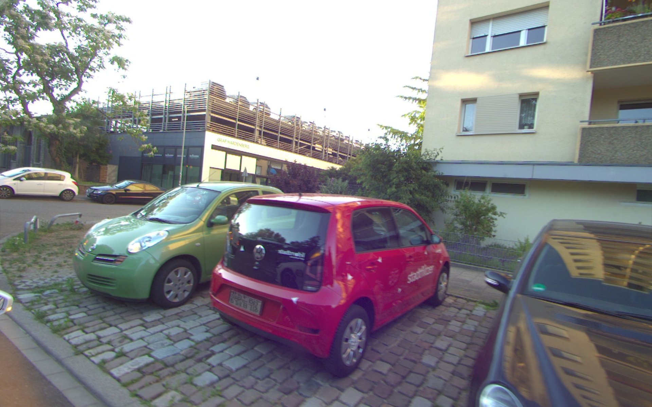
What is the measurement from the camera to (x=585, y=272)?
3739 mm

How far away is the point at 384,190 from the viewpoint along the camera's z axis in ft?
39.5

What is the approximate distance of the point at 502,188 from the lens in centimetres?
1144

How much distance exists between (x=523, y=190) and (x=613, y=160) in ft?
7.87

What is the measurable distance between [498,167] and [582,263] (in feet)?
27.5

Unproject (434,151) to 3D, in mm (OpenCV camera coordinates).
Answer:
(4042, -2231, 12689)

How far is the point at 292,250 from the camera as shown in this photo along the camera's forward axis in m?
4.08

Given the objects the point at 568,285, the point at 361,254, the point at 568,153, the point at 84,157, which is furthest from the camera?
the point at 84,157

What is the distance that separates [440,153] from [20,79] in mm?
20417

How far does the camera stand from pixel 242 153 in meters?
30.5

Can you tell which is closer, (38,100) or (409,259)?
(409,259)

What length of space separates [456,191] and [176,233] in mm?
10557

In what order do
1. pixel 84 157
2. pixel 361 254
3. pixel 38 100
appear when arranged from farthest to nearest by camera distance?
pixel 84 157 > pixel 38 100 > pixel 361 254

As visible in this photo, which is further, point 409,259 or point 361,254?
point 409,259

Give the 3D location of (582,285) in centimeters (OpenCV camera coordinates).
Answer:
(243, 67, 319)

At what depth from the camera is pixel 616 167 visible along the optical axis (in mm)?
9010

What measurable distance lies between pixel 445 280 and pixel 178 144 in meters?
29.2

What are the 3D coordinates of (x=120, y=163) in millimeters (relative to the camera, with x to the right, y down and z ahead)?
(-21259, -4890, 34386)

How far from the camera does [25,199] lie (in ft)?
54.9

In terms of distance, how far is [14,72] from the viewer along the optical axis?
1713cm

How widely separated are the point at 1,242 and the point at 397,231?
8.38 metres

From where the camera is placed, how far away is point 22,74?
17613 mm

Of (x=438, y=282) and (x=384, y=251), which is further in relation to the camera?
(x=438, y=282)
